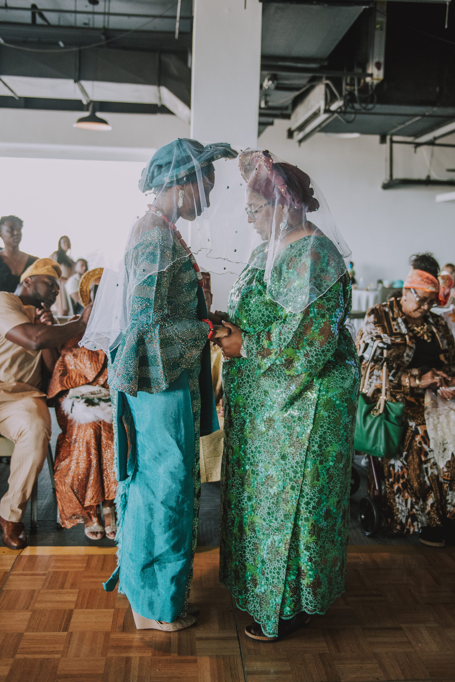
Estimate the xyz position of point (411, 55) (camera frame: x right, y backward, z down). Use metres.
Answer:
(2.13, -5.96, -3.31)

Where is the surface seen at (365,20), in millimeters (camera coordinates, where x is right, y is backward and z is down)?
(1393, -5176, -3230)

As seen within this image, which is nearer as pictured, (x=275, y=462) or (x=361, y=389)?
(x=275, y=462)

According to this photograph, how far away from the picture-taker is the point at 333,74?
5.46 metres

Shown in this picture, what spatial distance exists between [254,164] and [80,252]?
6887 mm

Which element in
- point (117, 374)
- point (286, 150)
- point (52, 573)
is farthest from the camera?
point (286, 150)

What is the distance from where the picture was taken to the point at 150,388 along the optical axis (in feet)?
5.27

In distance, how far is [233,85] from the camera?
10.5 feet

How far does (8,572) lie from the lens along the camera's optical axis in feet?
7.09

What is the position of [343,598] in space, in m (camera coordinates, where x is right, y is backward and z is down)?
(0.47, -2.06, 1.04)

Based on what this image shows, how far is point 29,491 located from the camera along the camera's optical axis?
2.39m

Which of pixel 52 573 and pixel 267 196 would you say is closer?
pixel 267 196

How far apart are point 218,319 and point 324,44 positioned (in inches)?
172

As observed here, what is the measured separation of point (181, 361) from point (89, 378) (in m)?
1.10

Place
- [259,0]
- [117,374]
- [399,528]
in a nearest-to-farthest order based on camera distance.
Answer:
[117,374] → [399,528] → [259,0]

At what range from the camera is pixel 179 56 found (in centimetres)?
638

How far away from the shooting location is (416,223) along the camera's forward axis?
390 inches

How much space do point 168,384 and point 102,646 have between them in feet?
3.11

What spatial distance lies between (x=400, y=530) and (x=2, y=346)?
2.21 m

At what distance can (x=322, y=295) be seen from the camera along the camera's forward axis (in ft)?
5.25

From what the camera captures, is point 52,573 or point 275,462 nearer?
point 275,462

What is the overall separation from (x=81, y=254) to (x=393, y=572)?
6.88 m

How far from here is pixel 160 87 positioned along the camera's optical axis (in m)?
6.65
